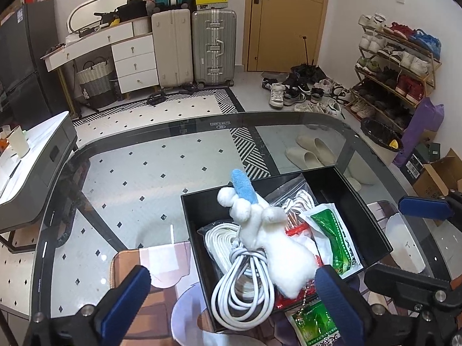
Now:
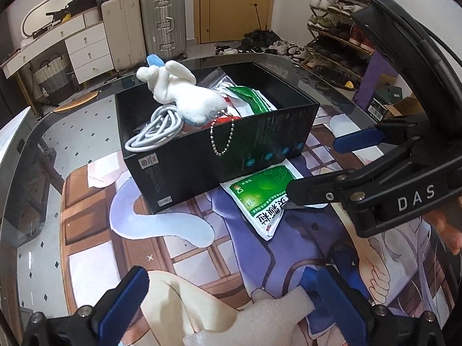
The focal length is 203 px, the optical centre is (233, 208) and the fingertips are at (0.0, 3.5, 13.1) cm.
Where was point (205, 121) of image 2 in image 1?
[297, 296]
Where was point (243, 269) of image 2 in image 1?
out of view
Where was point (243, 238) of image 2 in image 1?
out of view
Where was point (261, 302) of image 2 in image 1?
out of view
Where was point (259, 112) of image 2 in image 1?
[340, 258]
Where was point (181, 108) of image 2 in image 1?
[273, 271]
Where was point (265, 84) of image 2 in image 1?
[340, 196]
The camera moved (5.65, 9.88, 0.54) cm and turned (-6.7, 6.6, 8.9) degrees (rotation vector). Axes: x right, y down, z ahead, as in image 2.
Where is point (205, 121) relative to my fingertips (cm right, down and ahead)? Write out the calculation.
Match in image 1: (297, 296)
Lens distortion: too large to triangulate
Estimated depth ≈ 13.3 cm
Right of the camera ≈ -2.0 cm
Down from the camera ≈ -6.1 cm
Offset = (right, down, depth) − fingertips = (-2.0, -6.1, 13.3) − (0.0, 3.5, 13.1) = (-2.0, -9.6, 0.2) cm
Is that point where the fingertips would close? no
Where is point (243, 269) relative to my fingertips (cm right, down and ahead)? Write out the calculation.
Match in image 1: out of view, so can't triangulate
Estimated depth ≈ 15.8 cm
Right of the camera ≈ 0.8 cm
Down from the camera ≈ 4.9 cm
Offset = (right, down, depth) − fingertips = (0.8, 4.9, 15.8) − (0.0, 3.5, 13.1) = (0.8, 1.4, 2.7) cm
Is that point where the fingertips would close? no
